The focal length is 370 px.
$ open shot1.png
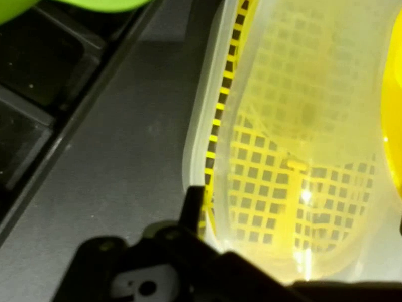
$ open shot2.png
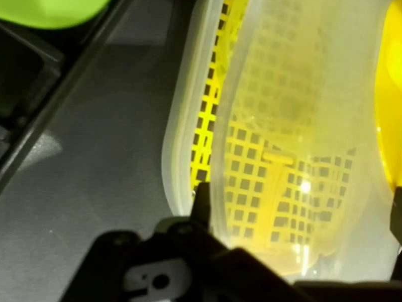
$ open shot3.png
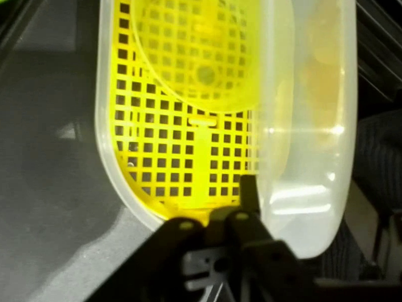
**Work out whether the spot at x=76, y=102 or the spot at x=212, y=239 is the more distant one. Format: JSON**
{"answer": "spot at x=76, y=102"}

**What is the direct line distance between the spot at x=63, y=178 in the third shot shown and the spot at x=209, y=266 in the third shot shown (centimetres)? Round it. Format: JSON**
{"answer_cm": 19}

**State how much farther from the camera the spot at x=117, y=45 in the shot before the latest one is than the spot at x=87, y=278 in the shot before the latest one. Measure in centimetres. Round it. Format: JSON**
{"answer_cm": 16}

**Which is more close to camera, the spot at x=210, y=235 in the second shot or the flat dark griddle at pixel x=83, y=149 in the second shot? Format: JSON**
{"answer": "spot at x=210, y=235 in the second shot"}

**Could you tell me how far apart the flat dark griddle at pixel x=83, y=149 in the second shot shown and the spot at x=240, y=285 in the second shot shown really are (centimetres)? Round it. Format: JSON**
{"answer_cm": 19}

